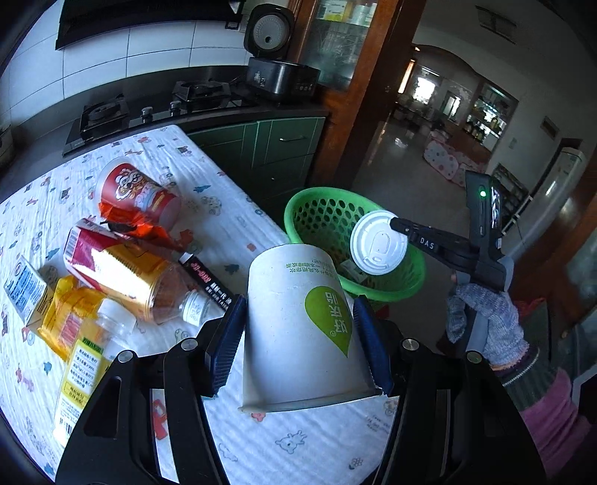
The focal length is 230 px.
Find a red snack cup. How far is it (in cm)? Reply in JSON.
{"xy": [125, 187], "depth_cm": 22.4}
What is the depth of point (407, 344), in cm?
7.4
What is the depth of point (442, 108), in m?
3.749
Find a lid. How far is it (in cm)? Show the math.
Location: (378, 248)
Edges: (363, 216), (392, 270)
Size in the image = sqrt((392 - 363)**2 + (270 - 216)**2) = 61 px
Physical size ~ 8.6 cm
Distance = focal length * physical size / size in the image = 230 * 8.6 / 61 = 32.4 cm
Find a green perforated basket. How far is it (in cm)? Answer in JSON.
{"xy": [320, 216], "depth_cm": 49.7}
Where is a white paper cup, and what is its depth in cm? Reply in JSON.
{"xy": [303, 351], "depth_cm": 8.1}
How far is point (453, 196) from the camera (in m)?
2.740
